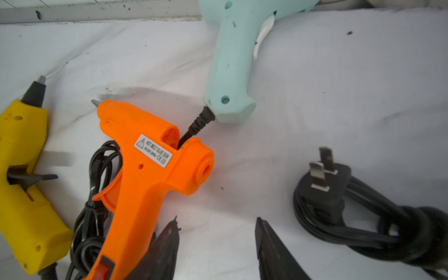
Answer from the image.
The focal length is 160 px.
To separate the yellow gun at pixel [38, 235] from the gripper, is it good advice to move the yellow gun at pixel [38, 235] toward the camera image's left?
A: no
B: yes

B

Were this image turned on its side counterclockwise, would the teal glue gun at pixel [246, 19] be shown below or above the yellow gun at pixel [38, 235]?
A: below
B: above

B

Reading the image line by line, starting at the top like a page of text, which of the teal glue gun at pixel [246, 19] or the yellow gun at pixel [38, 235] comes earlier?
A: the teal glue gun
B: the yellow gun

A

